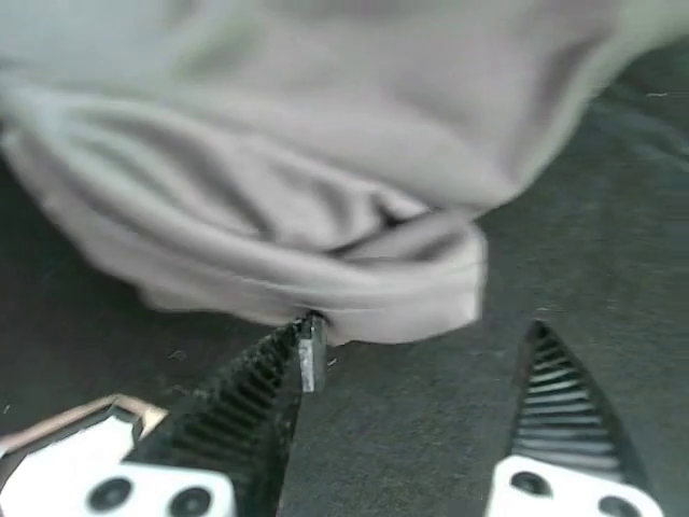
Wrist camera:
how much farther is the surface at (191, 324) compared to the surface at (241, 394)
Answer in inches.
3.8

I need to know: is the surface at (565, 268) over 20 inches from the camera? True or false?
False

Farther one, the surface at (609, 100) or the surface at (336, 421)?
surface at (336, 421)

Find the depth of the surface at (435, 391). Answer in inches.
8.3

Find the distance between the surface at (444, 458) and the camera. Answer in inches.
8.8

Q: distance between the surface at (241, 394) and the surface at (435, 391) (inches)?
5.1

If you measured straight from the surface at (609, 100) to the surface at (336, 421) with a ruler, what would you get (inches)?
6.5

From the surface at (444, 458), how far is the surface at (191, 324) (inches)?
5.1

